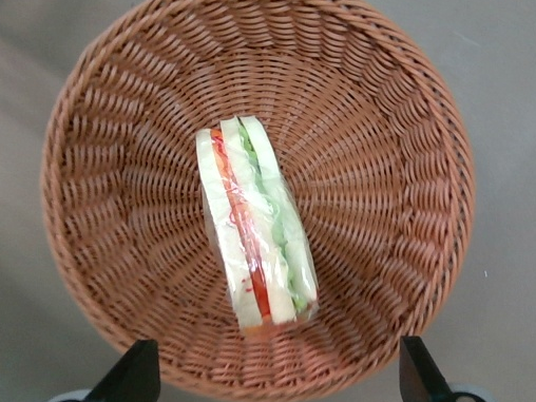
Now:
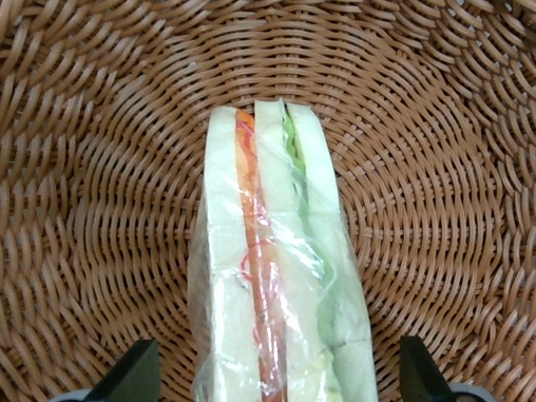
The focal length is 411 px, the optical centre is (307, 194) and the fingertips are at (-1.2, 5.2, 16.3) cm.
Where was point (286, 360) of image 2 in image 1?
[259, 254]
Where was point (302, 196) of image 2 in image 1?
[256, 172]
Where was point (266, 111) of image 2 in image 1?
[228, 126]
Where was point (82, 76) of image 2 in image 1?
[127, 111]
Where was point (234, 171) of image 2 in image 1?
[216, 168]
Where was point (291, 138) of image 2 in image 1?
[247, 139]
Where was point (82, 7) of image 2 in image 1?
[122, 70]
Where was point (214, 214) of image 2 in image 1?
[210, 194]
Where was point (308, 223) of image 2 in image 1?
[262, 186]
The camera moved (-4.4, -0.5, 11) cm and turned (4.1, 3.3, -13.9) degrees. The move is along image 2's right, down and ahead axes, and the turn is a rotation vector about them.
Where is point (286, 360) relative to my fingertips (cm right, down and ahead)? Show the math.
Match in image 1: (259, 254)
Lens distortion: small
Without the rotation = (259, 254) rotated by (-4.1, -3.3, 13.9) degrees = (217, 268)
Parallax in y = 268 - 360 = -92 px
Pixels from centre = 268 - 194 = 74 px
Depth = (focal length · move down - pixels from centre · move ahead) / parallax = (411 · (-0.5) - 74 · 11) / (-92) = (-205.5 - 814) / (-92) = -1019.5 / (-92) = 11.1 cm
Right of the camera = (x - centre x) · depth / focal length = (286 - 307) · 11.1 / 411 = -0.6 cm
Down from the camera = (y - centre y) · depth / focal length = (360 - 194) · 11.1 / 411 = 4.5 cm
Offset = (right, down, depth) - fingertips = (-0.6, 4.5, 11.1) - (-1.2, 5.2, 16.3) = (0.6, -0.7, -5.2) cm
Would closing now pinch that exact spot? no
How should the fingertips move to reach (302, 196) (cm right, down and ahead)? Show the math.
Match in image 1: (256, 172)
Lens distortion: small
Without the rotation = (256, 172) rotated by (-4.1, -3.3, 13.9) degrees = (235, 187)
Parallax in x = 235 - 302 = -67 px
Pixels from centre = 235 - 307 = -72 px
Depth = (focal length · move right - pixels from centre · move ahead) / parallax = (411 · (-4.4) - (-72) · 11) / (-67) = (-1808.4 - (-792)) / (-67) = -1016.4 / (-67) = 15.2 cm
Right of the camera = (x - centre x) · depth / focal length = (302 - 307) · 15.2 / 411 = -0.2 cm
Down from the camera = (y - centre y) · depth / focal length = (196 - 194) · 15.2 / 411 = 0.1 cm
Offset = (right, down, depth) - fingertips = (-0.2, 0.1, 15.2) - (-1.2, 5.2, 16.3) = (1.0, -5.1, -1.1) cm
Would closing now pinch that exact spot? no
